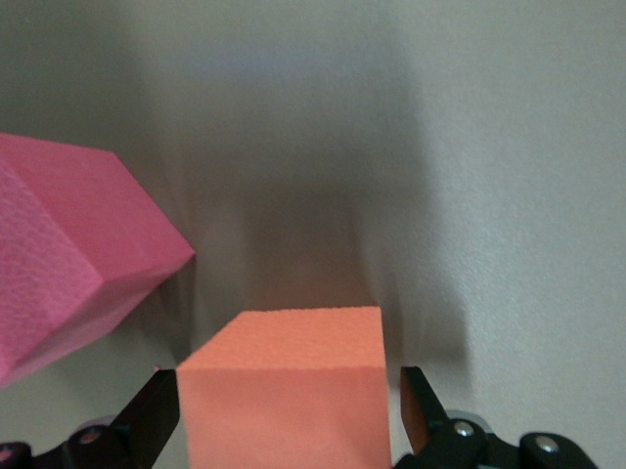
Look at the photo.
What depth would a depth sensor at the camera report for the orange block at pixel x=284, y=386, in cm?
10.1 cm
Of the surface at x=152, y=397 and the surface at x=527, y=454, which one is farther from the camera?
the surface at x=152, y=397
quick q: the surface at x=20, y=415 farther from cam than the surface at x=541, y=437? Yes or no?
yes
